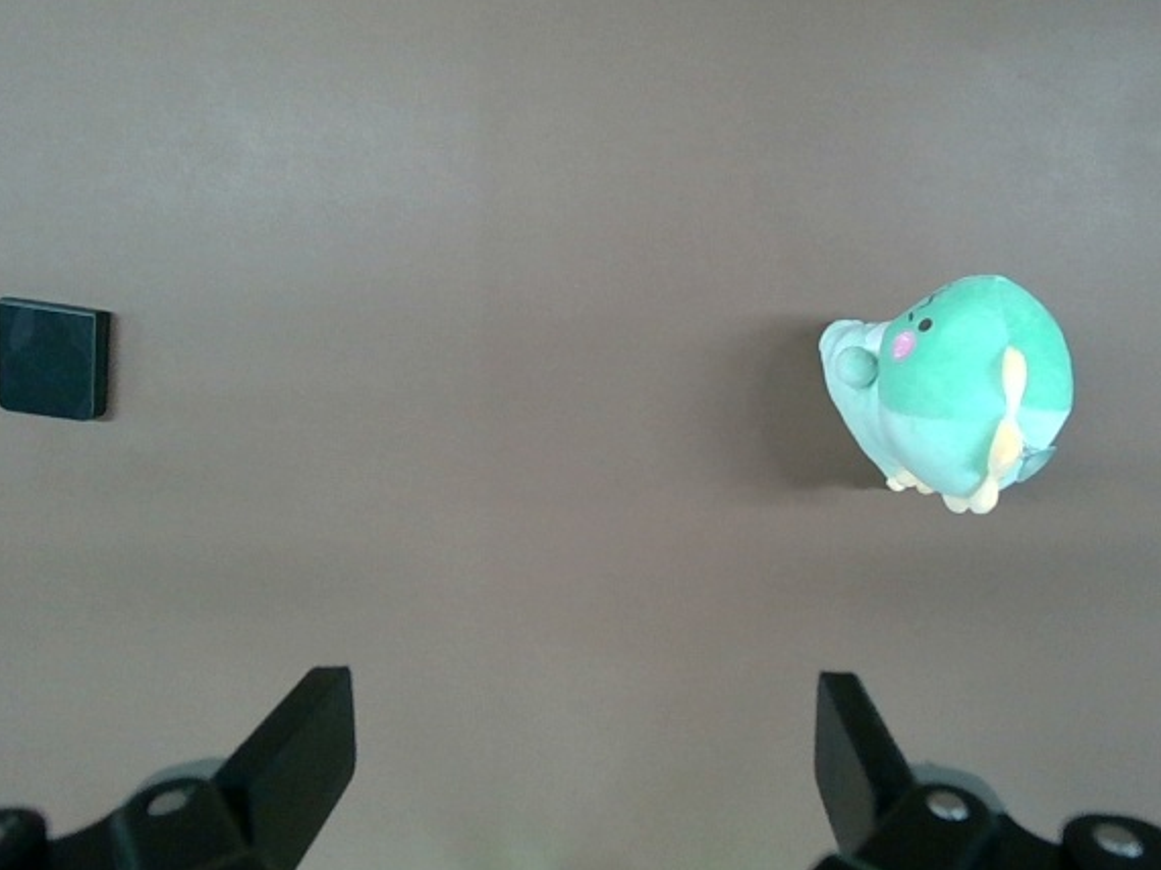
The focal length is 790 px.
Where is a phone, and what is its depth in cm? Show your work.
Location: (56, 359)
Edge pixels: (50, 415), (54, 303)
Size in pixels = √((54 − 50)² + (415 − 303)²) = 112 px
Actual size ≈ 8.4 cm
Depth = focal length × actual size / size in pixels = 790 × 8.4 / 112 = 59.2 cm
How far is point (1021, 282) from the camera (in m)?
0.58
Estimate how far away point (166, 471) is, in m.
0.61
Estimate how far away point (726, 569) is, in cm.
61.8
